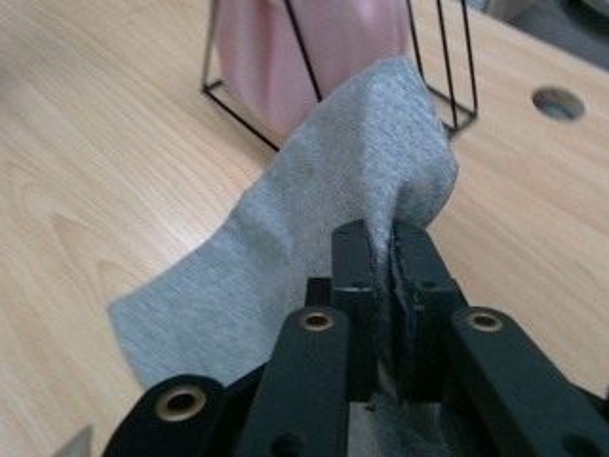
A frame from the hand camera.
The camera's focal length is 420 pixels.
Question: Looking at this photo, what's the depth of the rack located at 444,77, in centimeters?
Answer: 39.2 cm

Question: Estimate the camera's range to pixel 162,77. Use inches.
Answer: 15.6 in

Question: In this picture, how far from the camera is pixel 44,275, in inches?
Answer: 11.1 in

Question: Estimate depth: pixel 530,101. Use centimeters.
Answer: 37.0 cm

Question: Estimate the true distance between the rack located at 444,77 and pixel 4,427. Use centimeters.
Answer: 41.9 cm

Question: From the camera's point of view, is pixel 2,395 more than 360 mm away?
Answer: no

